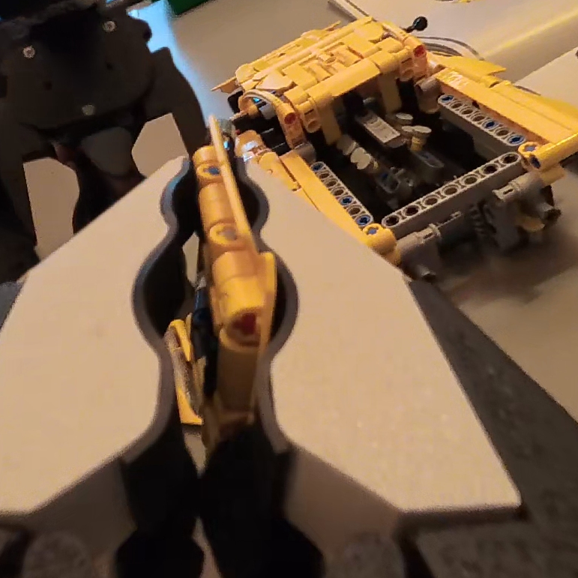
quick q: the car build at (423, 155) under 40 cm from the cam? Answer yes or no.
Yes.
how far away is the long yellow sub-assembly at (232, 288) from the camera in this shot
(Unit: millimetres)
98 mm from the camera.
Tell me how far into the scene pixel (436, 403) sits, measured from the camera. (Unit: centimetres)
Close to 7.9 cm.
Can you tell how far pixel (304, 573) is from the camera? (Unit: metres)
0.193 m, roughly.
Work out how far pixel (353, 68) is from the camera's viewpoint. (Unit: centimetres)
It's 27.1 cm away.
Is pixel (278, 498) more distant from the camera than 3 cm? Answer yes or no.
Yes.
